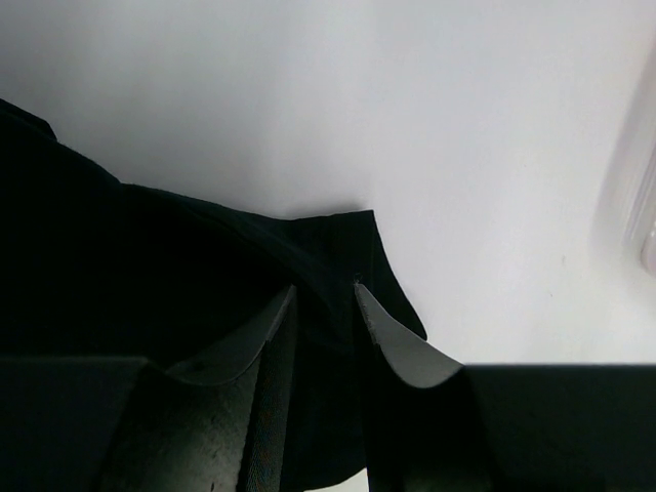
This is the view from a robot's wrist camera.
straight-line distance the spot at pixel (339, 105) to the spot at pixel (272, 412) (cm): 17.9
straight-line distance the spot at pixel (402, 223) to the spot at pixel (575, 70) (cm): 18.2
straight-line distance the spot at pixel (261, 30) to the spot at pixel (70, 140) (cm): 10.8
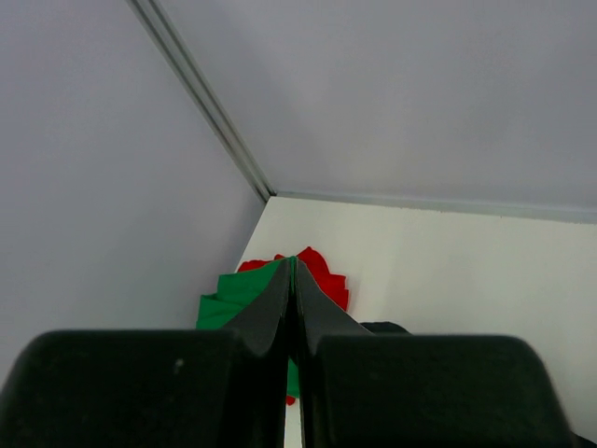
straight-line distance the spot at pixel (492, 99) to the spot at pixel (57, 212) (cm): 58.2
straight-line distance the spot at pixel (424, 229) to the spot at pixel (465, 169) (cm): 12.5
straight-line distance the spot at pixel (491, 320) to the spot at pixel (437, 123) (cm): 29.9
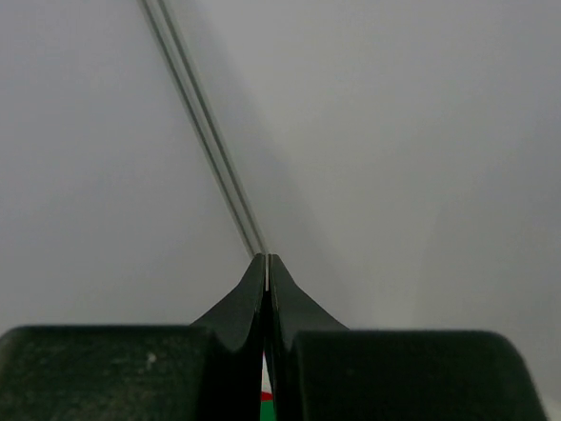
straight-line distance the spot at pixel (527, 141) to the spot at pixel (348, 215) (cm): 24.7
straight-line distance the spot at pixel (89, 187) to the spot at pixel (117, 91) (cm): 13.2
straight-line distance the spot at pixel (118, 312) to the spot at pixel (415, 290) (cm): 44.1
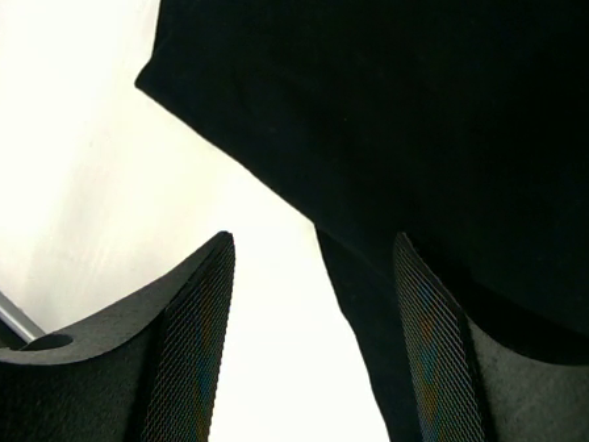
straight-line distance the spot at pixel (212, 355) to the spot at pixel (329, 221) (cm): 9.3
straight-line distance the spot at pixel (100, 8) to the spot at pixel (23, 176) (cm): 11.6
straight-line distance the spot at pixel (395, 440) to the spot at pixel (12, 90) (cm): 25.3
